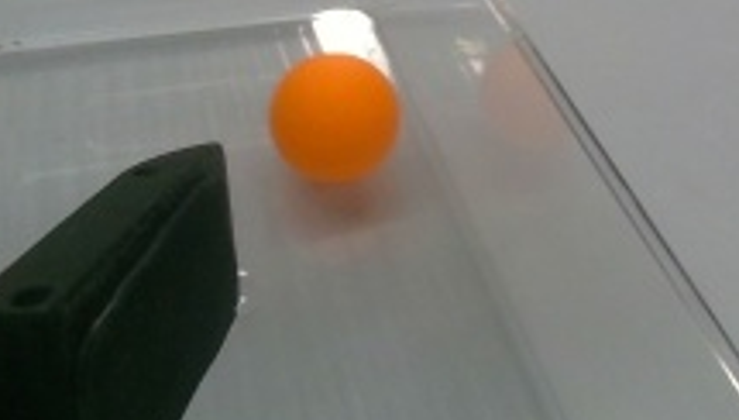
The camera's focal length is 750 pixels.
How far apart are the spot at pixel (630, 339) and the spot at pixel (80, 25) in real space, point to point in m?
0.233

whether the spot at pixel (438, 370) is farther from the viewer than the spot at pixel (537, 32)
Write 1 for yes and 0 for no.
0

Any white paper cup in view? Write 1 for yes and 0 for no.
0

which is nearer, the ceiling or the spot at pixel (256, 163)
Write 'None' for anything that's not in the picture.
None

